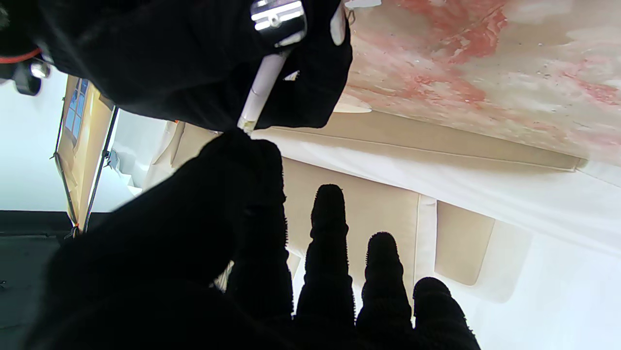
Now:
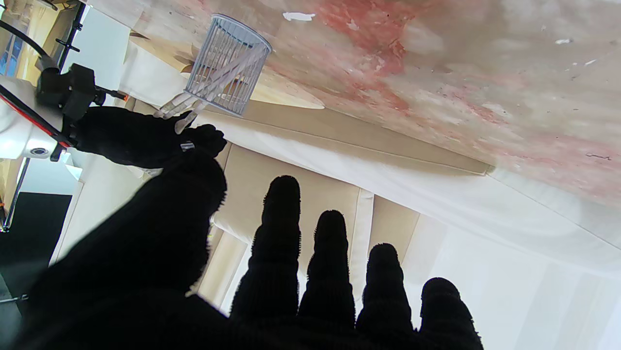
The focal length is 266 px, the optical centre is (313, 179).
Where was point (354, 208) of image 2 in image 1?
[414, 217]
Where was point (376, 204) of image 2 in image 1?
[440, 211]
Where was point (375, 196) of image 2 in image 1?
[438, 202]
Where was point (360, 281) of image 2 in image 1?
hidden
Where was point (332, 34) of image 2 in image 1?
[405, 17]
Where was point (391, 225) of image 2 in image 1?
[460, 234]
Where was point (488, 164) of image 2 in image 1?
[579, 157]
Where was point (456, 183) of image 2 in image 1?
[539, 183]
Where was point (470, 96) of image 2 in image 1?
[588, 72]
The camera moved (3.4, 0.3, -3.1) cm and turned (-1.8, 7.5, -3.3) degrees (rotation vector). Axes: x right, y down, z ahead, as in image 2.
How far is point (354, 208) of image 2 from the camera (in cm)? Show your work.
Match in image 1: (414, 217)
Lens distortion: small
Without the rotation = (414, 217) rotated by (1.8, -7.5, 3.3) degrees = (374, 212)
Shift in x = 374 - 354 = 20 px
Pixels from centre = 374 - 313 = 61 px
Depth = (focal length × move right - pixels from centre × move ahead) / shift = (266 × 3.4 - 61 × (-3.1)) / 20 = (904.4 - (-189.1)) / 20 = 1093.5 / 20 = 54.7 cm
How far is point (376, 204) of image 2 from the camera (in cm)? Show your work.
Match in image 1: (440, 211)
Lens distortion: small
Without the rotation = (440, 211) rotated by (1.8, -7.5, 3.3) degrees = (398, 207)
Shift in x = 398 - 376 = 22 px
Pixels from centre = 398 - 313 = 85 px
Depth = (focal length × move right - pixels from centre × move ahead) / shift = (266 × 3.4 - 85 × (-3.1)) / 22 = (904.4 - (-263.5)) / 22 = 1167.9 / 22 = 53.1 cm
